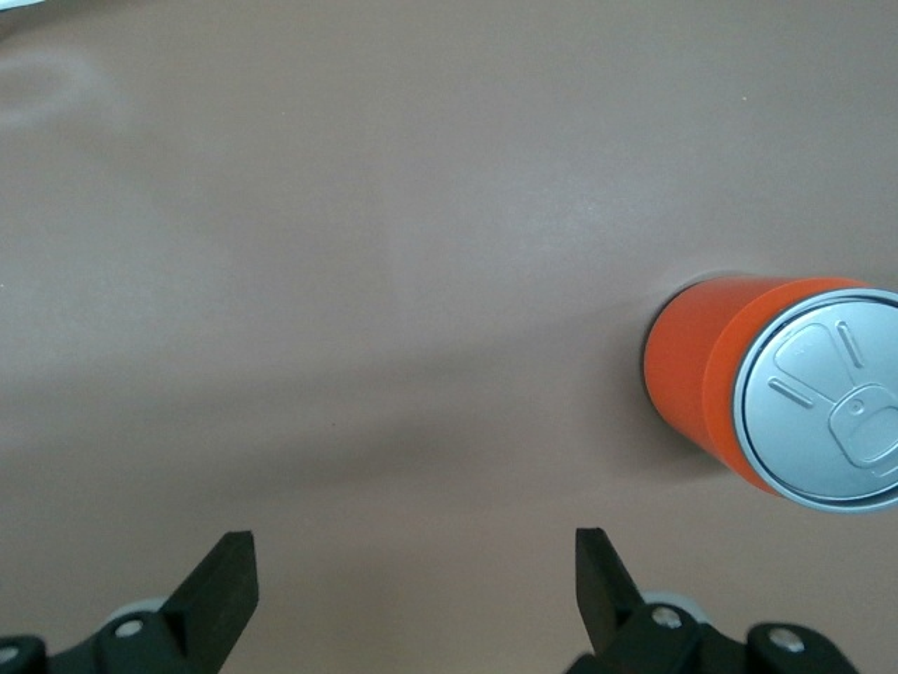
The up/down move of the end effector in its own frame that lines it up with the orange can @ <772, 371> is 1.0 centimetres up.
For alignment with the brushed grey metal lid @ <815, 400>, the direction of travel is right.
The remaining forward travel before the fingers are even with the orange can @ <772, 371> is 22.9 centimetres.
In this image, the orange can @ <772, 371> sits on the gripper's right.
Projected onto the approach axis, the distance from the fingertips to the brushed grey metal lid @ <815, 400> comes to 22.7 centimetres.
